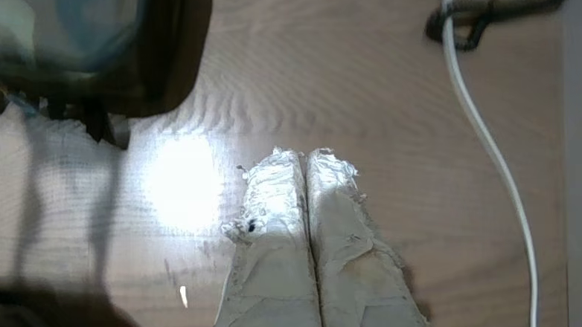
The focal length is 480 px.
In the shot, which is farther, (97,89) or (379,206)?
(379,206)

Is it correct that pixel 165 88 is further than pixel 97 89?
Yes

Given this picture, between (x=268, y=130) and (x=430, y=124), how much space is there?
209 millimetres

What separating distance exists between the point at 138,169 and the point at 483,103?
45.2cm

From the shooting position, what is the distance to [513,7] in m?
0.637

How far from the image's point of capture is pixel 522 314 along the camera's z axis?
0.617 meters

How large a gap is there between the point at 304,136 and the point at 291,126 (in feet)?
0.067

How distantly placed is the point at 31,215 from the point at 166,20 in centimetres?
30.1

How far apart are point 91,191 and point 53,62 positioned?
199mm

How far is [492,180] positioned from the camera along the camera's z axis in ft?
2.065

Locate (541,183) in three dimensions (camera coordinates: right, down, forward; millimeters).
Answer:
(319, 26, 632)

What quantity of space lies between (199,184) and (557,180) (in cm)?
45.8

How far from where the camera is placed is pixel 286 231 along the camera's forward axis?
0.089 m

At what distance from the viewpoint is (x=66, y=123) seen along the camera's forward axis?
1.987 ft

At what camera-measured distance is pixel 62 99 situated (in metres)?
0.569

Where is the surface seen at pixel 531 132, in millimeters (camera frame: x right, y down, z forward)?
(307, -38, 638)

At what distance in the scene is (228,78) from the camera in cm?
62.7

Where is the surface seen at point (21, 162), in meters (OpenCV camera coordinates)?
(-0.347, -0.002, 0.596)

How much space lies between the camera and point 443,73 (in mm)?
642

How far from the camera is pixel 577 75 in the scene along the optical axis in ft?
2.017

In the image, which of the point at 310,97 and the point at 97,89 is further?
the point at 310,97
